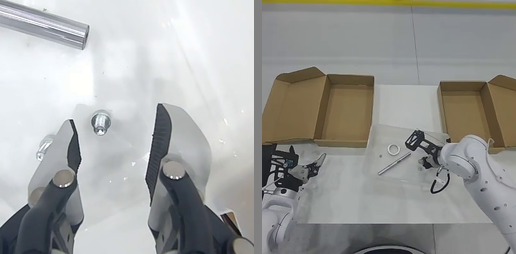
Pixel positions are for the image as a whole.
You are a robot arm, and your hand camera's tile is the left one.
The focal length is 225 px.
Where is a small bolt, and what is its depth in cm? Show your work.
Location: (100, 122)
Opposite edges: (101, 110), (101, 135)
Size in pixels = 135 - 110 = 25 px
Real size ≈ 1.7 cm
Depth = focal length × real size / size in pixels = 225 × 1.7 / 25 = 15.3 cm
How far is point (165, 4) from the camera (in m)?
0.135
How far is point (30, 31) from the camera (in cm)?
12.9
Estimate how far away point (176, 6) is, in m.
0.136
